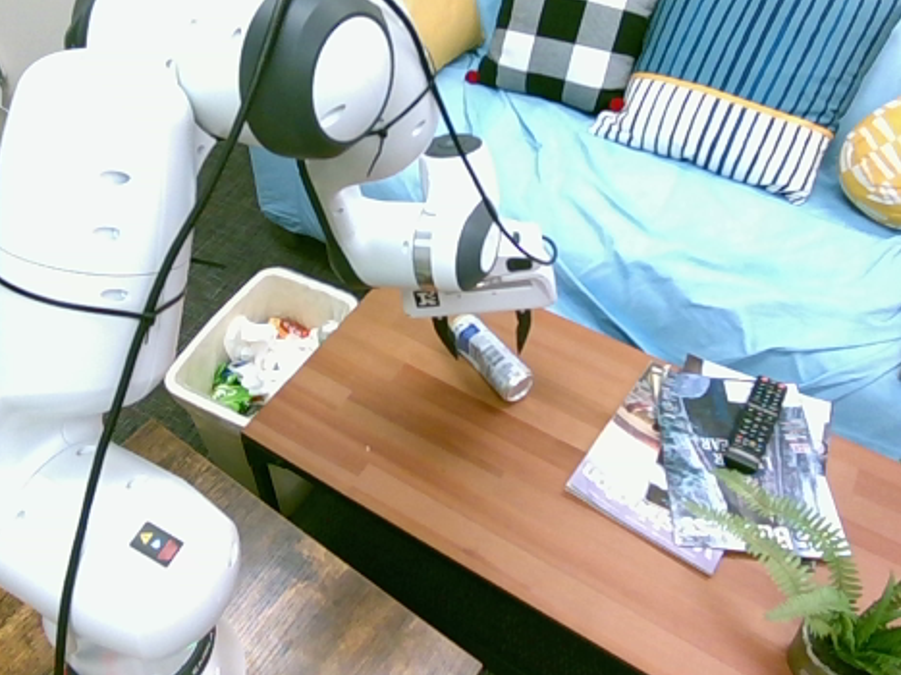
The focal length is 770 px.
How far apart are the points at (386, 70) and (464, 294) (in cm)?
55.8
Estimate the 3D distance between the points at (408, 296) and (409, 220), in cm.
19.7
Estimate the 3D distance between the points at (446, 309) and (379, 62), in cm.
59.0
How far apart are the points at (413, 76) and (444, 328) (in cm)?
51.5
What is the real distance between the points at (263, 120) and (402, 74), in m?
0.161
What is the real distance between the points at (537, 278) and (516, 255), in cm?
5.4
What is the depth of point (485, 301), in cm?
99.0
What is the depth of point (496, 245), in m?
0.844
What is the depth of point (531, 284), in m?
0.964
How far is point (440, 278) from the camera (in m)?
0.811
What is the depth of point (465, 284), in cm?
81.3
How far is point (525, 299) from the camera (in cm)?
98.0
